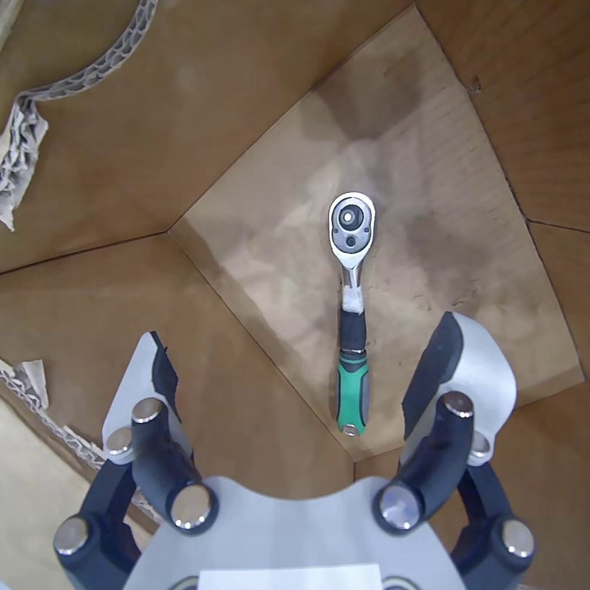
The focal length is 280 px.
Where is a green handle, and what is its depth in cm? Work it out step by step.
Pixel: (351, 393)
Edges: (336, 393), (369, 393)
Apparent span = 369 − 336 = 33 px
True span ≈ 2.8 cm
Distance from the camera = focal length × true span ÷ apparent span = 280 × 2.8 ÷ 33 = 23.8 cm
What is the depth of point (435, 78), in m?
0.15
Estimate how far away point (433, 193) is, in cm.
18.1
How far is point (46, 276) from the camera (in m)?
0.14
